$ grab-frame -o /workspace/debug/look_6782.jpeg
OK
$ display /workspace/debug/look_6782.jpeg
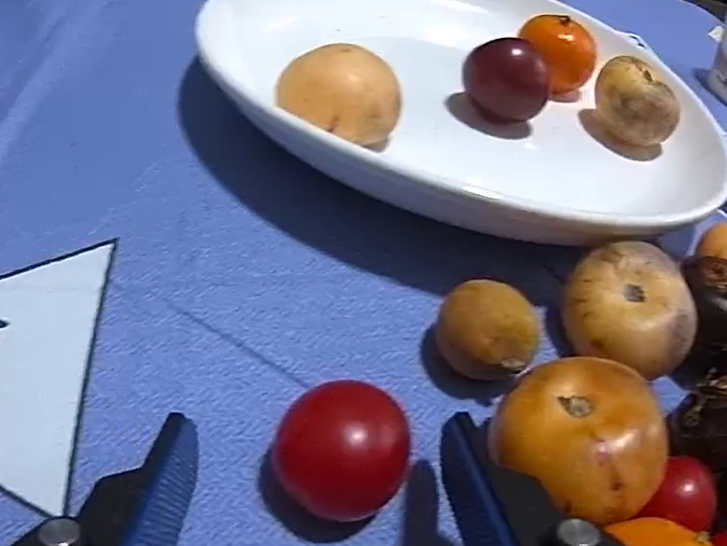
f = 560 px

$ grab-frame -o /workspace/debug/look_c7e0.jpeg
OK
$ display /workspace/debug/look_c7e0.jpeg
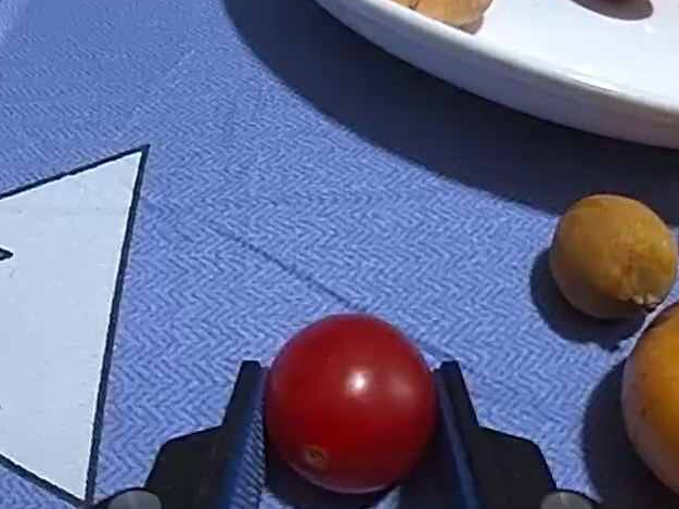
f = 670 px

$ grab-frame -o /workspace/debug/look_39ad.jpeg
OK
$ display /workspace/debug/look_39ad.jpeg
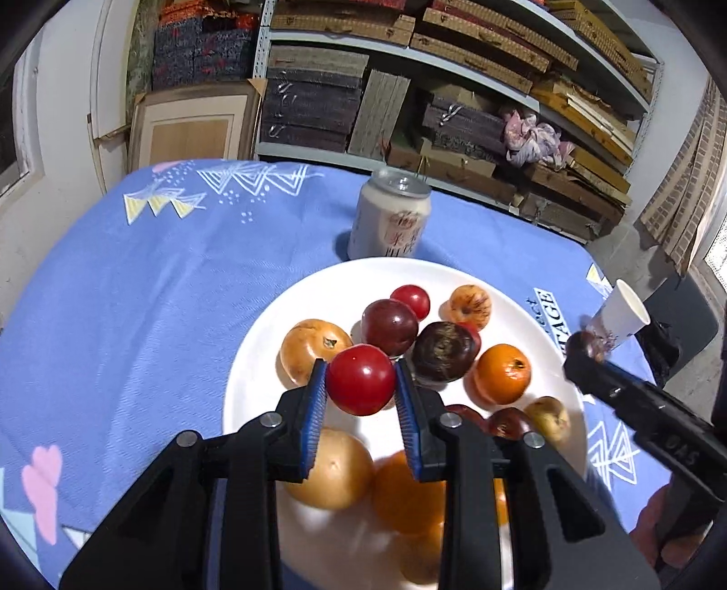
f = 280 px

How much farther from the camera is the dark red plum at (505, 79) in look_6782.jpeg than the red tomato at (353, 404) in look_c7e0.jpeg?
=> 4.0 inches
